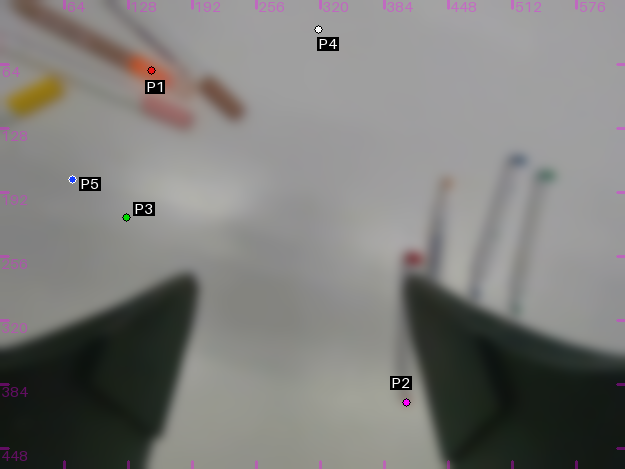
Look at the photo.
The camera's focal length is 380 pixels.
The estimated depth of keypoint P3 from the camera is 25 centimeters.
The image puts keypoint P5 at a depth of 25 centimeters.
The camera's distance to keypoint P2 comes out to 28 centimeters.
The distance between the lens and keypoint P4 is 26 centimeters.
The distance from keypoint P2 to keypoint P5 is 28 centimeters.
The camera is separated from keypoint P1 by 24 centimeters.
